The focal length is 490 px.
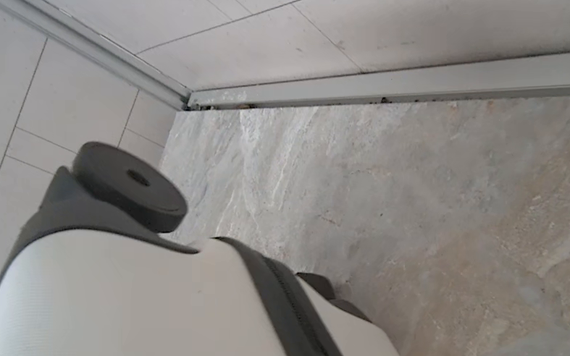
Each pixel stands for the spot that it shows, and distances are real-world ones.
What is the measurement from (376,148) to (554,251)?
0.17 m

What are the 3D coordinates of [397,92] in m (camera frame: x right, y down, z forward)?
(0.095, -0.063, 0.418)

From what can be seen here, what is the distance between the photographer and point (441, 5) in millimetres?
339

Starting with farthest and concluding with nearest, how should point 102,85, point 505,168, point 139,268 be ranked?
1. point 102,85
2. point 505,168
3. point 139,268

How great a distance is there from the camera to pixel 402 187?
353 mm

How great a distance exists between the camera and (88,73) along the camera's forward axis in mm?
770

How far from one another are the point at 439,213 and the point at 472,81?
0.321 ft

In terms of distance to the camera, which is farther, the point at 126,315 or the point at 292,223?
the point at 292,223

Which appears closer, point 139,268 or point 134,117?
point 139,268

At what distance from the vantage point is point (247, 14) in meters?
0.49

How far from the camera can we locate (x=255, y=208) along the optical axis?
510mm

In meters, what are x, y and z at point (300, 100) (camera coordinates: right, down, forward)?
(0.019, -0.069, 0.535)

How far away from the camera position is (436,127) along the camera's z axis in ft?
1.15

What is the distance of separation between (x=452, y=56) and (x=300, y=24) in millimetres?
141

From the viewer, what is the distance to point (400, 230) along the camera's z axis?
1.114 feet

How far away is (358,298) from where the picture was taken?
346 millimetres

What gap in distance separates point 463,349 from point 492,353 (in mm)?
19

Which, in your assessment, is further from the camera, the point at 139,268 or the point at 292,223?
the point at 292,223

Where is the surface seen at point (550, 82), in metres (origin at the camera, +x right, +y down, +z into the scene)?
(0.165, -0.054, 0.299)

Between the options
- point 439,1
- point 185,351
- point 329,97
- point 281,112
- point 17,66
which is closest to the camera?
point 185,351

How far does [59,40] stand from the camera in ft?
2.44

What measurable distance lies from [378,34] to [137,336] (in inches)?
12.36

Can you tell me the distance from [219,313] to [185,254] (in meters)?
0.04
